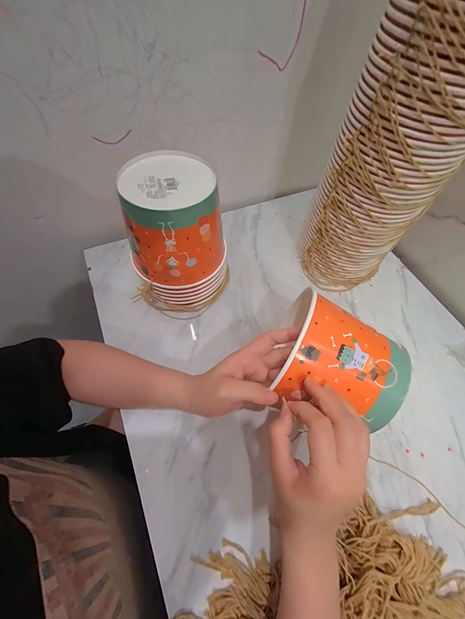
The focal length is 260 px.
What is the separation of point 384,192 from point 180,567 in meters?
0.528

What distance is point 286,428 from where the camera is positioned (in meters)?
0.246

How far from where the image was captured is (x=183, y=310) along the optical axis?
463 millimetres

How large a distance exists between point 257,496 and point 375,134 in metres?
0.469

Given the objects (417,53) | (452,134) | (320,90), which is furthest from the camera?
(320,90)

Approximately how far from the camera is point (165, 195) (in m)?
0.336

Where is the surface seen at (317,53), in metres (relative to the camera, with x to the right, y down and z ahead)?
(0.138, -0.415, 0.417)

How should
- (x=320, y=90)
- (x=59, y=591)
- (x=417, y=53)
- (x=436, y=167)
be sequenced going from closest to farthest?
1. (x=59, y=591)
2. (x=417, y=53)
3. (x=436, y=167)
4. (x=320, y=90)

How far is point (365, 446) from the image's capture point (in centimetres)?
22.5

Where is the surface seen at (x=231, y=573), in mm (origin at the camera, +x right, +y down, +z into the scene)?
(-1, 303, 295)

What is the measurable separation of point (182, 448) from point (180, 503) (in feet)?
0.205

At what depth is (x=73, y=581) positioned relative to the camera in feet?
0.708

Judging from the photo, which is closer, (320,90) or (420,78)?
(420,78)

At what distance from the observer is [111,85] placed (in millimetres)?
349

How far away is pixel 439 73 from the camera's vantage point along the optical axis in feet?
0.783

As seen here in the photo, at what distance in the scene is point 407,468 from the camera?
35.6cm

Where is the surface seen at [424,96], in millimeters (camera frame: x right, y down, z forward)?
(191, -213, 256)

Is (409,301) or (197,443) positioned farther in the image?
(409,301)

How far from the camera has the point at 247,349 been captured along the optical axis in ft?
0.964

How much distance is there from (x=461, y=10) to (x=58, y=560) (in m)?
0.563

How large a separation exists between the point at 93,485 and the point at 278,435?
0.751 ft

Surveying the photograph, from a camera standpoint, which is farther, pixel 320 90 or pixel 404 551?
pixel 320 90

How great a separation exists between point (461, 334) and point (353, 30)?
1.783 ft
